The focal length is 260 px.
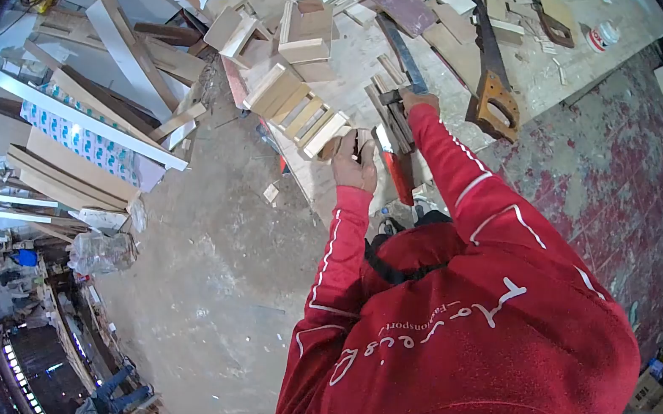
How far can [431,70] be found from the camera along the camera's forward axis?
535 millimetres

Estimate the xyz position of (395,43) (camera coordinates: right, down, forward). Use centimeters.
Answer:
(14.9, -40.2, 53.2)

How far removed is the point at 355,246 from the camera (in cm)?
41.8

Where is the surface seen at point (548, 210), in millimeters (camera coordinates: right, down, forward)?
(1076, 14, 966)

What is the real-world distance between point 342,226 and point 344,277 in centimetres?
8.3

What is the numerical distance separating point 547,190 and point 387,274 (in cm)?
113.7

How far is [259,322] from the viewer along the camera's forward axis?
1561 millimetres

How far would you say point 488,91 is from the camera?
46.6 centimetres

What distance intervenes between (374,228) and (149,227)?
1.842m

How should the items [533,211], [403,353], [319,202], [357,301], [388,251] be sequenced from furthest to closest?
[319,202], [388,251], [357,301], [533,211], [403,353]

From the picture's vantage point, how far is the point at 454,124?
53.3 centimetres

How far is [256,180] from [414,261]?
4.186 feet

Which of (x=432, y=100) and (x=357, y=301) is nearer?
(x=357, y=301)

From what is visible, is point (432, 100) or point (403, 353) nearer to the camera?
point (403, 353)

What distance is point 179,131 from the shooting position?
1594 millimetres

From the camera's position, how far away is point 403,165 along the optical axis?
56.8 cm

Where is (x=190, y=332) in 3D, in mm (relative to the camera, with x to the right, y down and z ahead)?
(-1166, 1006, 1708)

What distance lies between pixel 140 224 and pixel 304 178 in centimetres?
197.4

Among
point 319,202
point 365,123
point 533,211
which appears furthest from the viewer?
point 319,202

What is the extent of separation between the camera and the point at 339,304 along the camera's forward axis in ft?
1.223

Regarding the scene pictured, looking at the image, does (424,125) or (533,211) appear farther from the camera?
(424,125)

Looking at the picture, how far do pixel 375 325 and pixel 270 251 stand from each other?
51.02 inches

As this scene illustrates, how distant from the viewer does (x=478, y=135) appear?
522 mm
